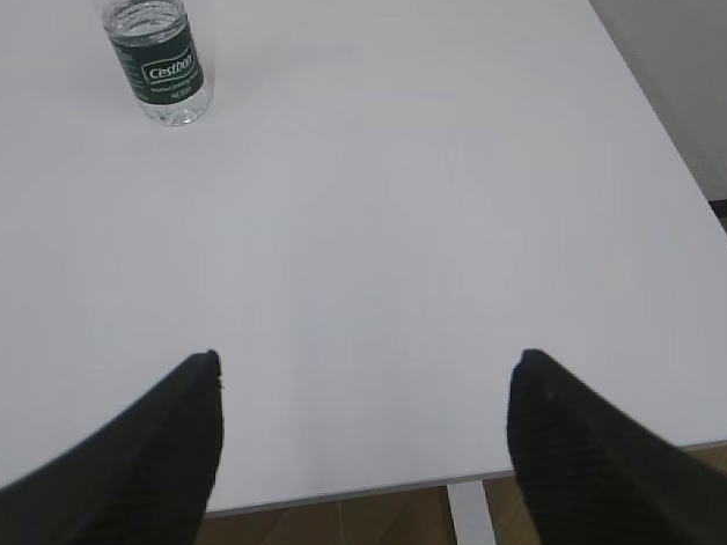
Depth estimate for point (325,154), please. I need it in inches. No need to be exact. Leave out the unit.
18
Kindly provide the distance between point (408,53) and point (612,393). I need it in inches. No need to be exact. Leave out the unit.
13
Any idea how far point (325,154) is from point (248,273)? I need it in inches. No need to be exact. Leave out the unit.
5
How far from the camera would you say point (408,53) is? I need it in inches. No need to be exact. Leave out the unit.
20
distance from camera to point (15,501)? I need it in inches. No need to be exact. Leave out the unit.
3
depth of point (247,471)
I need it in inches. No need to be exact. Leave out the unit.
13
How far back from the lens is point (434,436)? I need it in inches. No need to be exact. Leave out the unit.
13
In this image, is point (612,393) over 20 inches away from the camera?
No
